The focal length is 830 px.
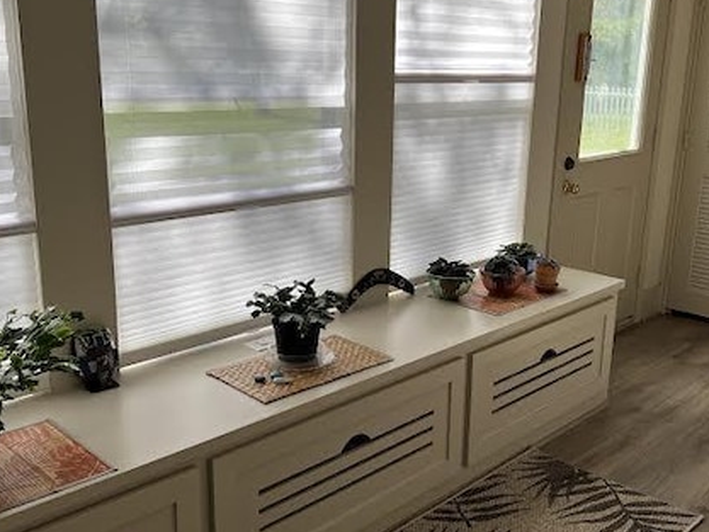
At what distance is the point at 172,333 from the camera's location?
7.47ft

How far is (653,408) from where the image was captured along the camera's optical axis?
3.22 meters

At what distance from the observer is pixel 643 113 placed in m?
3.82

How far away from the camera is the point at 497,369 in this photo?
101 inches

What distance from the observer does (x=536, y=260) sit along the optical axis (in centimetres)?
294

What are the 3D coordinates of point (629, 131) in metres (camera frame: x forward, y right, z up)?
(3.81, 1.28, 0.63)

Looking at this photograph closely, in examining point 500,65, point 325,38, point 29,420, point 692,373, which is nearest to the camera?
point 29,420

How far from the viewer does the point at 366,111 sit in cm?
256

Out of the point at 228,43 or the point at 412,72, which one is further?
the point at 412,72

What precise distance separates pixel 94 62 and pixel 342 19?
80 cm

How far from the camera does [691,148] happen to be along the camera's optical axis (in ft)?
13.5

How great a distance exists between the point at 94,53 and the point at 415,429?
4.17 ft

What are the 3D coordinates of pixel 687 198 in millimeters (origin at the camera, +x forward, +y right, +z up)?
(4172, 1709, 349)

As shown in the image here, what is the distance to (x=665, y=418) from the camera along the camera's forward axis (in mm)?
3127

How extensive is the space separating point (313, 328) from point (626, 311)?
246 cm

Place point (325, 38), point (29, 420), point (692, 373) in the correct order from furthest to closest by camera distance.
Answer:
point (692, 373) > point (325, 38) > point (29, 420)

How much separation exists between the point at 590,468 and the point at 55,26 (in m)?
2.07

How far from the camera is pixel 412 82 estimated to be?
8.87 ft

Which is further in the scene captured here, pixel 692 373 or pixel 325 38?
pixel 692 373

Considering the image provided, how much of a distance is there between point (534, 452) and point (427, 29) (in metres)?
1.47

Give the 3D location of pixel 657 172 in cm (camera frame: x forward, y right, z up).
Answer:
(402, 149, 46)

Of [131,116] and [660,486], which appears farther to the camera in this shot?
[660,486]

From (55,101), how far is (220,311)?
739 millimetres
